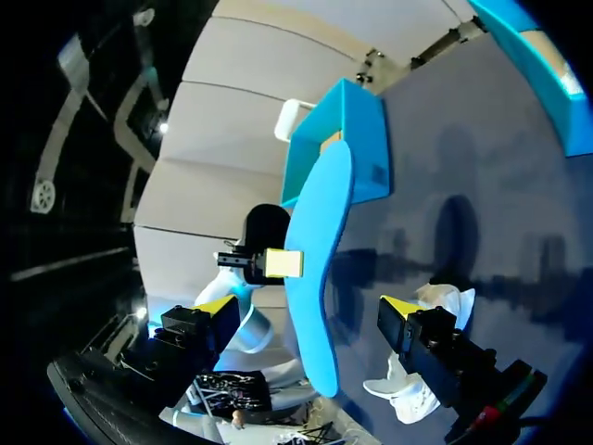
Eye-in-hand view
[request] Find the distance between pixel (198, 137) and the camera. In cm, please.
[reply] 149 centimeters
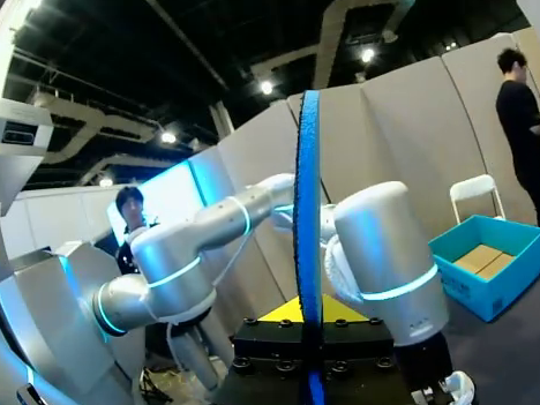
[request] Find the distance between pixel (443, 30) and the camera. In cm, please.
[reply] 302 centimeters
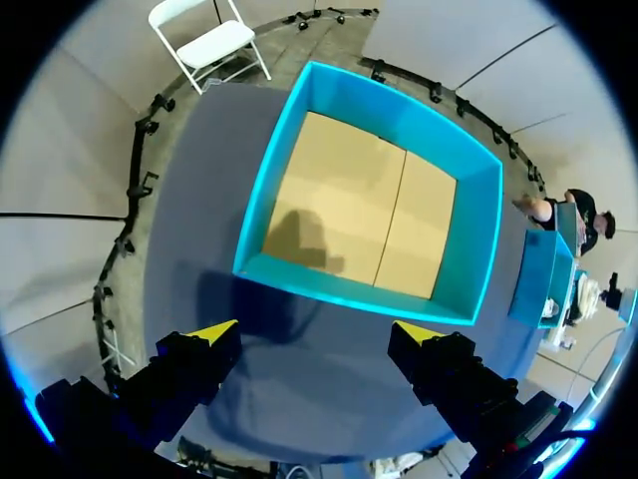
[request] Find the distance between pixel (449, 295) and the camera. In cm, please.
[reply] 34 centimeters
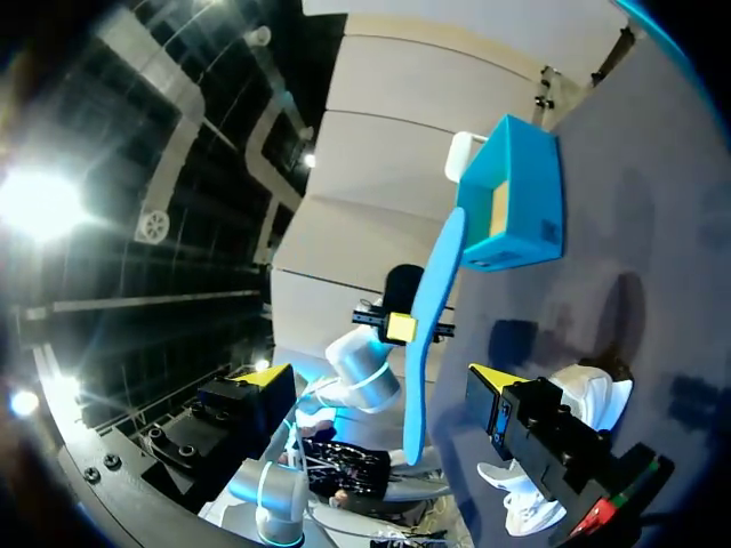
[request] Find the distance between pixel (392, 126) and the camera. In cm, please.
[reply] 170 centimeters
